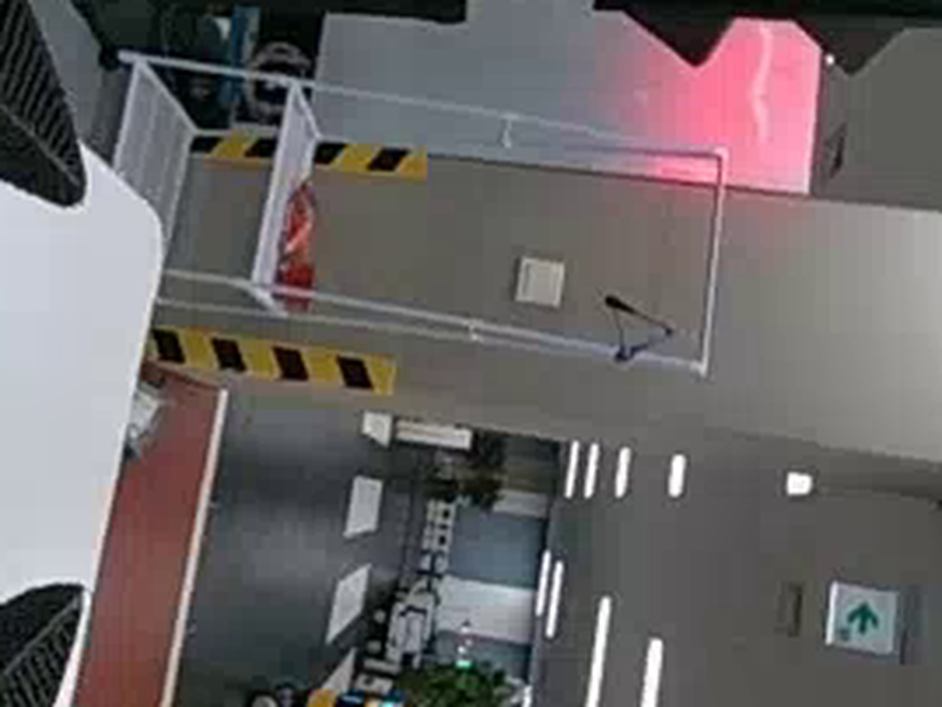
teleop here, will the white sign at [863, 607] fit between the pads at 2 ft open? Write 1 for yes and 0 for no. 1
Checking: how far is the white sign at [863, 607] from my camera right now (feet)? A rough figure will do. 9
